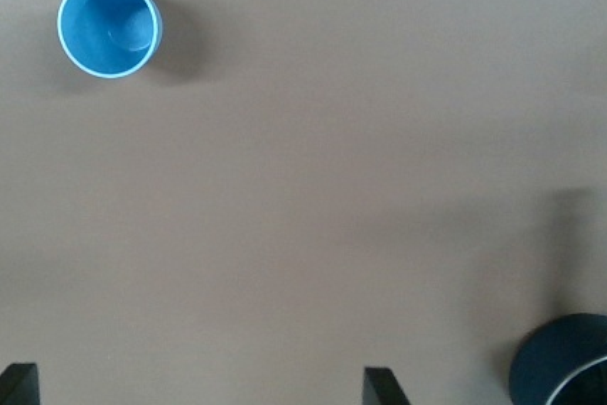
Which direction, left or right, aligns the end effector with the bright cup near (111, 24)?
Left

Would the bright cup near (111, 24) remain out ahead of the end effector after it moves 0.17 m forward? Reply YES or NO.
YES

